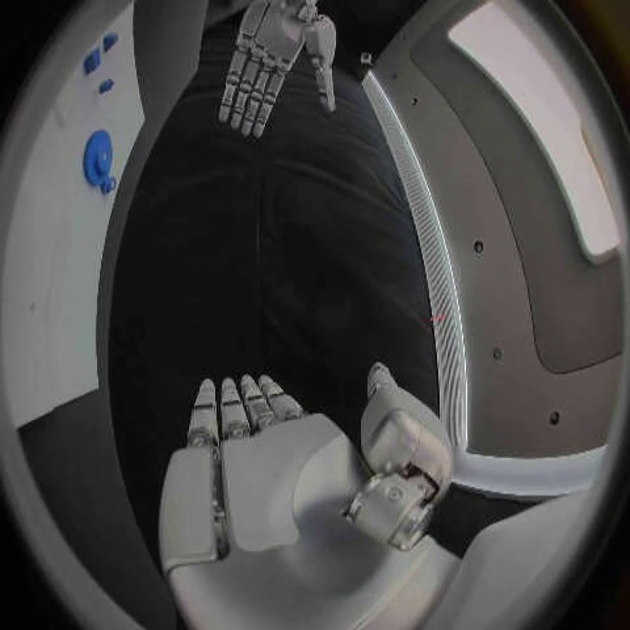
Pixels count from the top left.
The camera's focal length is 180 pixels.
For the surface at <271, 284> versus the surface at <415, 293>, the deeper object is the surface at <415, 293>.
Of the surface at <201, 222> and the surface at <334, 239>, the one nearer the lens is the surface at <201, 222>.
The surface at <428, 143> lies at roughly 1.195 m from the camera.
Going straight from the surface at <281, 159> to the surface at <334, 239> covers 0.468 m.
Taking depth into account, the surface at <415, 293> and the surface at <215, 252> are 1.293 m apart.
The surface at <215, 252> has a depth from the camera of 0.599 m.
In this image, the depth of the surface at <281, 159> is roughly 0.825 m.
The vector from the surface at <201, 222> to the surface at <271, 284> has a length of 0.349 m.
